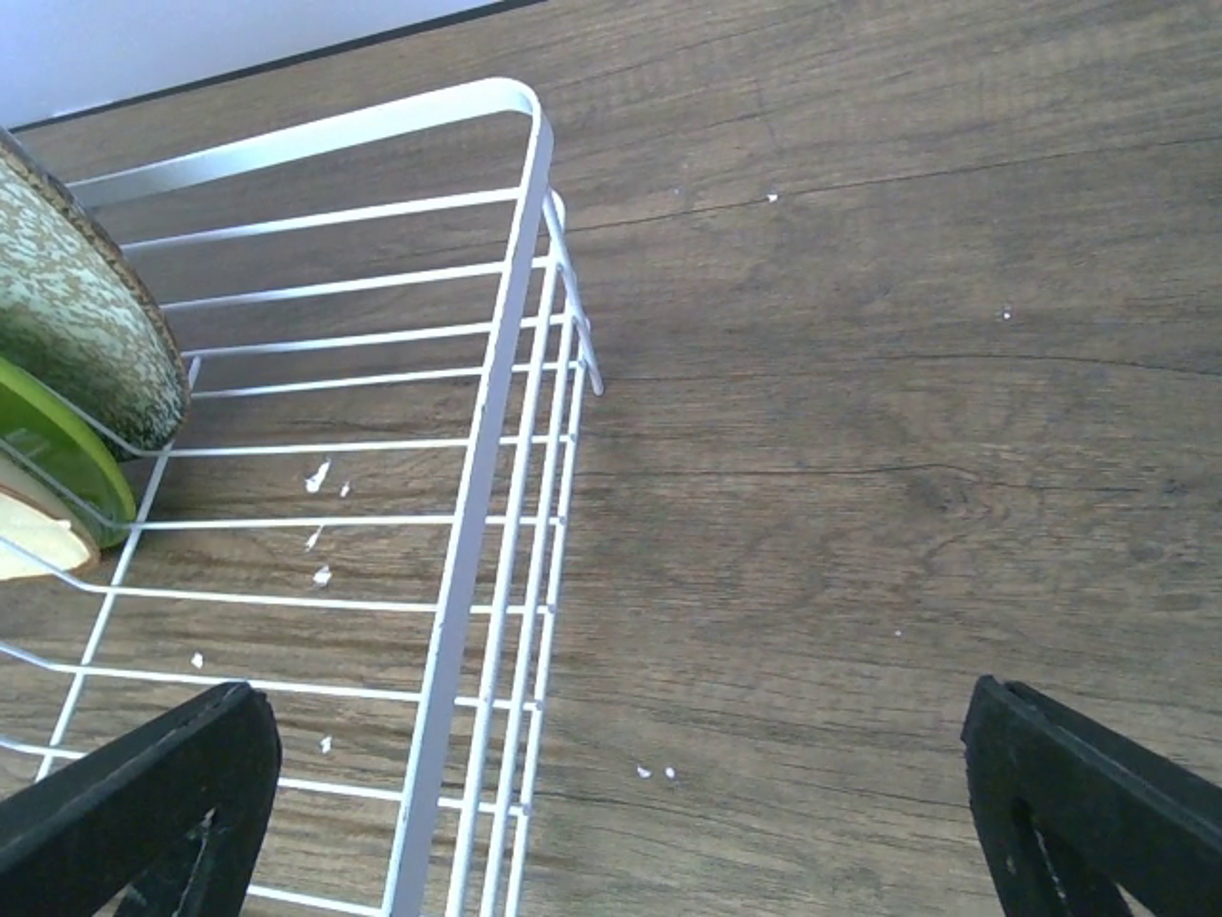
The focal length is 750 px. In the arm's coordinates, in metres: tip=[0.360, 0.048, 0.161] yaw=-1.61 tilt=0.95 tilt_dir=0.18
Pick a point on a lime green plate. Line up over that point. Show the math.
Lime green plate: at (41, 428)
Spot straight below the gripper: (760, 793)
Error right in the image ≈ -0.227 m
Error up in the image ≈ 0.113 m
Image right, in the arm's axes = (cos(yaw), sin(yaw)) = (cos(-1.61), sin(-1.61)) = (-0.039, -0.999)
Image up, in the arm's axes = (-sin(yaw), cos(yaw)) = (0.999, -0.039)
Move = error right · image right + error up · image up = -0.227 · (-0.039, -0.999) + 0.113 · (0.999, -0.039) = (0.122, 0.222) m
Goal = tip + move = (0.360, 0.048) + (0.122, 0.222) = (0.482, 0.270) m
Distance to move = √(0.122² + 0.222²) = 0.253 m
Already lined up (within 0.02 m)? 0.253 ≥ 0.02, so no
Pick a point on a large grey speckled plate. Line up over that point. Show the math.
Large grey speckled plate: at (83, 325)
Spot straight below the gripper: (760, 793)
Error right in the image ≈ -0.222 m
Error up in the image ≈ 0.154 m
Image right, in the arm's axes = (cos(yaw), sin(yaw)) = (cos(-1.61), sin(-1.61)) = (-0.039, -0.999)
Image up, in the arm's axes = (-sin(yaw), cos(yaw)) = (0.999, -0.039)
Move = error right · image right + error up · image up = -0.222 · (-0.039, -0.999) + 0.154 · (0.999, -0.039) = (0.163, 0.216) m
Goal = tip + move = (0.360, 0.048) + (0.163, 0.216) = (0.523, 0.264) m
Distance to move = √(0.163² + 0.216²) = 0.271 m
Already lined up (within 0.02 m)? 0.271 ≥ 0.02, so no
